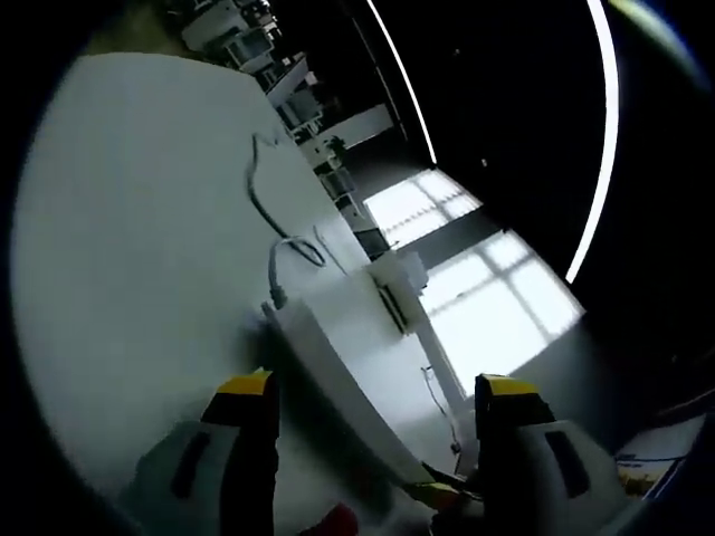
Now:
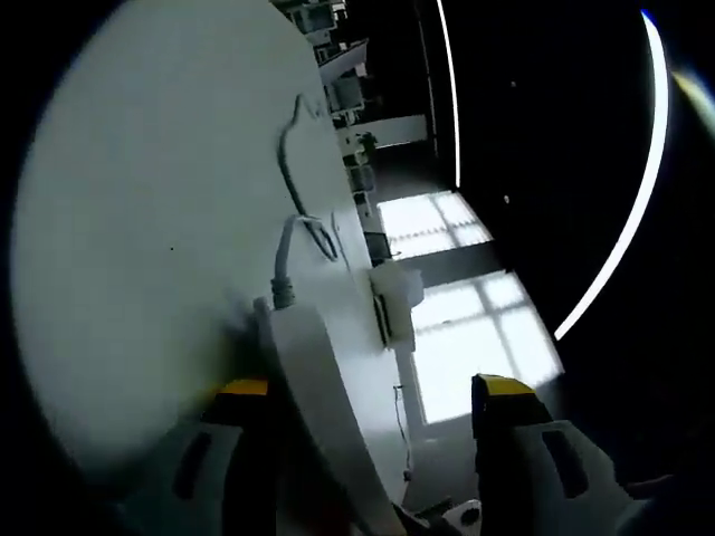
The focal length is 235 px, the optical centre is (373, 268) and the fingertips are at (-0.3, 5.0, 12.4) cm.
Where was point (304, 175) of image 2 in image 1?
[277, 203]
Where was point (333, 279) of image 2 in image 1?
[330, 286]
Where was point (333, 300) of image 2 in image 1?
[335, 309]
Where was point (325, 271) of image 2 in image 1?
[320, 280]
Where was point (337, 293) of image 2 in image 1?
[338, 299]
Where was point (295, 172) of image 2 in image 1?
[268, 202]
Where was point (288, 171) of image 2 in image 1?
[261, 204]
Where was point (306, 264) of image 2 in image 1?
[298, 279]
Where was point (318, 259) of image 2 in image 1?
[310, 270]
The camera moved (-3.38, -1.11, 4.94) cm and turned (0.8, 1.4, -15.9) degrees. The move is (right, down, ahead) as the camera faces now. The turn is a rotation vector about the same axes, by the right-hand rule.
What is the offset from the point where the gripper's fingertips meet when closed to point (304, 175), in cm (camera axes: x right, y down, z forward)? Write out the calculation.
Match in image 1: (277, 203)
Lens distortion: too large to triangulate
Estimated depth ≈ 30.0 cm
Right of the camera ≈ -9.7 cm
Down from the camera ≈ -12.9 cm
Offset = (right, down, depth) − fingertips = (-9.7, -12.9, 30.0) − (-0.3, 5.0, 12.4) = (-9.4, -17.9, 17.6) cm
Between the fingers? no
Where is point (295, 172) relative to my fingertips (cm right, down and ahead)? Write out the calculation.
Match in image 1: (268, 202)
Lens distortion: too large to triangulate
Estimated depth ≈ 26.1 cm
Right of the camera ≈ -9.7 cm
Down from the camera ≈ -11.8 cm
Offset = (right, down, depth) − fingertips = (-9.7, -11.8, 26.1) − (-0.3, 5.0, 12.4) = (-9.4, -16.8, 13.7) cm
Between the fingers? no
